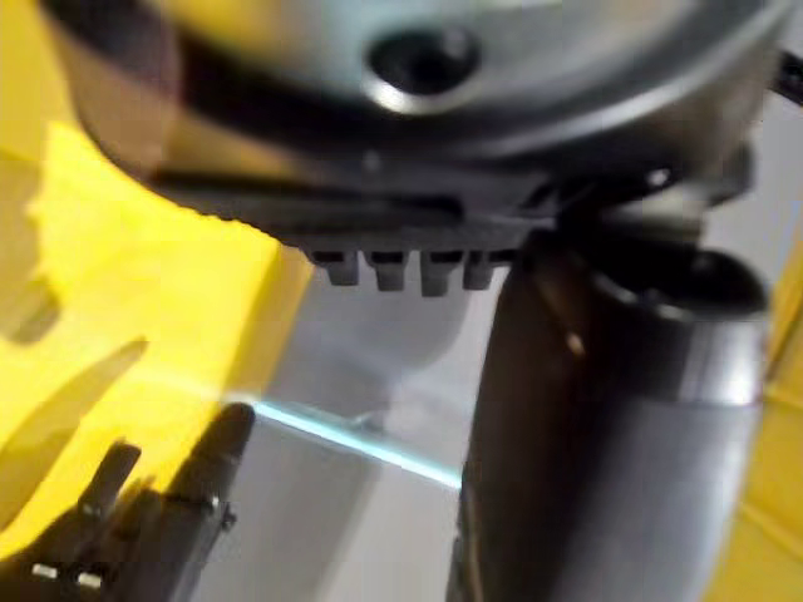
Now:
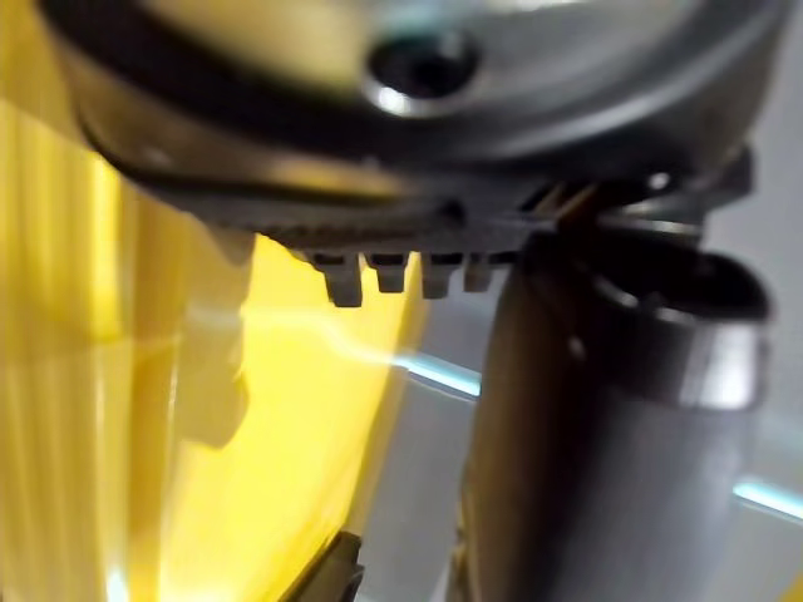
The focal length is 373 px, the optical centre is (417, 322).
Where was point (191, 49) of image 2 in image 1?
on the gripper
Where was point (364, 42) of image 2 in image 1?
moved
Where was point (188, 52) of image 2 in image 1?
on the gripper
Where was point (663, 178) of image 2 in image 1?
on the gripper
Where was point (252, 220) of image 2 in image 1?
on the gripper
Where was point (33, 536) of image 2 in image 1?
out of view
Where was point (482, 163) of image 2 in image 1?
on the gripper
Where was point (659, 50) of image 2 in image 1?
on the gripper
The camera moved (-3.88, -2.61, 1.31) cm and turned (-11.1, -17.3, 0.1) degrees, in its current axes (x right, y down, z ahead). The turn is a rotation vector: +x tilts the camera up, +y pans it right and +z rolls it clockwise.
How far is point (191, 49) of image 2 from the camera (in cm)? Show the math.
Same point in image 1: it moves with the camera, so can't triangulate
Depth ≈ 4.2 cm
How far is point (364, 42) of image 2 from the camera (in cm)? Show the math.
Same point in image 1: it moved, so can't triangulate
Depth ≈ 4.3 cm
